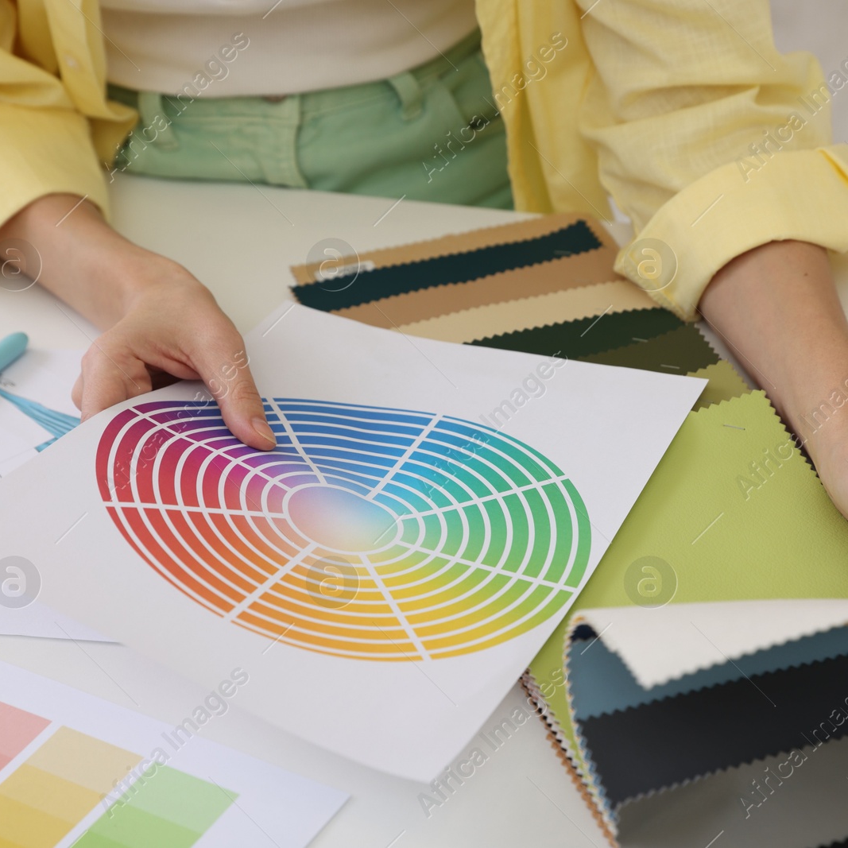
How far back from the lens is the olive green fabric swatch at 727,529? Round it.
roughly 49 cm
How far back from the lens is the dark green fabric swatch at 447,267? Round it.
roughly 65 cm
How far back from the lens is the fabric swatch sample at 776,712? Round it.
roughly 43 cm
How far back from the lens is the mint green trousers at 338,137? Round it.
roughly 71 cm
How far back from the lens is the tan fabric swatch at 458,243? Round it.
roughly 67 cm
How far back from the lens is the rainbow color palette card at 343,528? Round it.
roughly 49 cm
